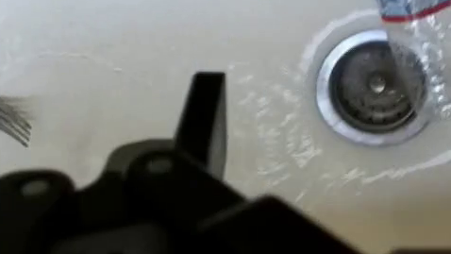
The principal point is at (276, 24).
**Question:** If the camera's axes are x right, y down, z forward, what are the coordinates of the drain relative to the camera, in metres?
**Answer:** (0.080, 0.063, 0.615)

